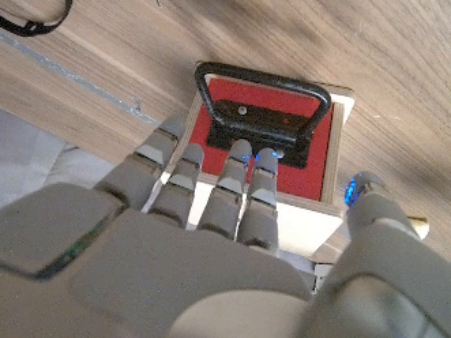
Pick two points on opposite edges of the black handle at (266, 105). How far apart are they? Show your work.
Physical size ≈ 9.4 cm
Edge pixels: (199, 90), (321, 118)
Apparent size = √((321 - 199)² + (118 - 90)²) = 125 px
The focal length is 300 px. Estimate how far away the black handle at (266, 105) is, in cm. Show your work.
Depth = focal length · physical size / apparent size = 300 · 9.4 / 125 = 22.6 cm
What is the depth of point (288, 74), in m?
0.268
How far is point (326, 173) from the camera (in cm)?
24.1
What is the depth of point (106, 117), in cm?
44.9
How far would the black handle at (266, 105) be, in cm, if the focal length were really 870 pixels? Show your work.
Depth = focal length · physical size / apparent size = 870 · 9.4 / 125 = 65.4 cm
